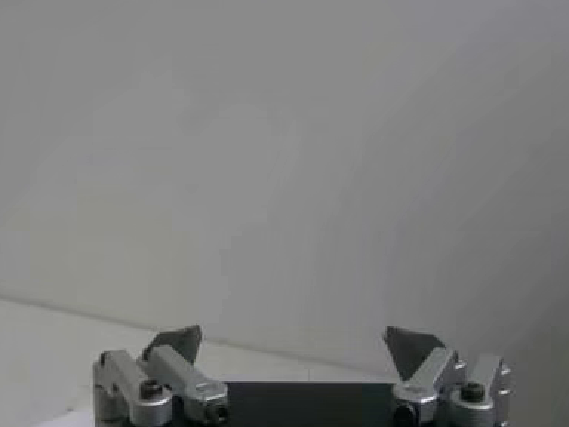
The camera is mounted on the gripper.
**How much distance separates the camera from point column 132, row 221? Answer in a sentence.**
Its depth is about 60.4 cm.

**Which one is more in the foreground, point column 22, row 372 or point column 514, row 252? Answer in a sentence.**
The nearer one is point column 22, row 372.

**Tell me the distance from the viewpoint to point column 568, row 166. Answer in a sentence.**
It's 57.8 cm away.

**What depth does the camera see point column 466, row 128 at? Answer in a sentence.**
I'd estimate 57.4 cm.

